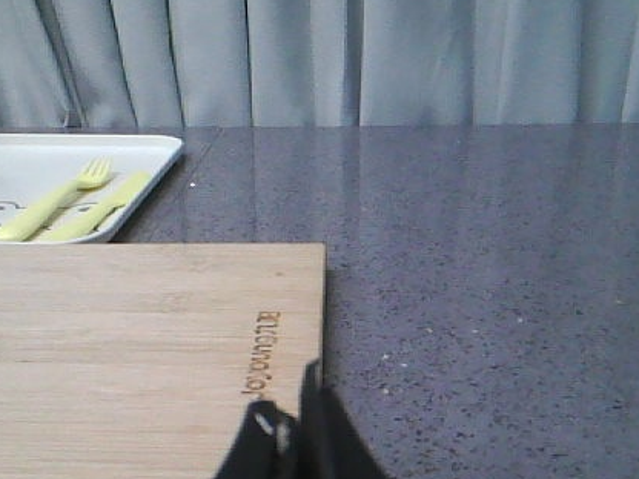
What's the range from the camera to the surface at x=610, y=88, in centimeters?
75cm
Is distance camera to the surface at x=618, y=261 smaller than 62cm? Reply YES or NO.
YES
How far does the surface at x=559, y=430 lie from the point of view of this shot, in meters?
0.29m
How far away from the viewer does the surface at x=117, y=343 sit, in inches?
12in
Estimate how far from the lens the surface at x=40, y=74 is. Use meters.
0.75m
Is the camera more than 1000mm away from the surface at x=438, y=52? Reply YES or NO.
NO
